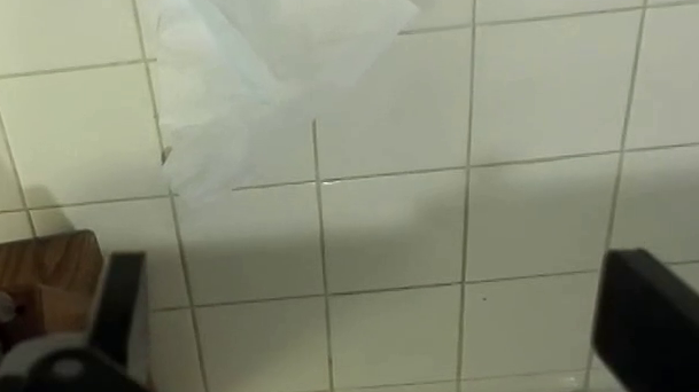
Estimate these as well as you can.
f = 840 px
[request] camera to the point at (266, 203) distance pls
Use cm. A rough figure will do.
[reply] roughly 65 centimetres
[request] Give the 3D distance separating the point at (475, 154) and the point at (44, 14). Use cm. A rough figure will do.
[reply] roughly 33 centimetres
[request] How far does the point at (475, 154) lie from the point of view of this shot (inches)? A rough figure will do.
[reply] roughly 25 inches
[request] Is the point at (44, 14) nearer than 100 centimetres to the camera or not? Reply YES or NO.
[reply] YES
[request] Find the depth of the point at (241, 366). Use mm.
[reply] roughly 739 millimetres
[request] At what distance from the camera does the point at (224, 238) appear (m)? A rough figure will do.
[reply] roughly 0.66 metres
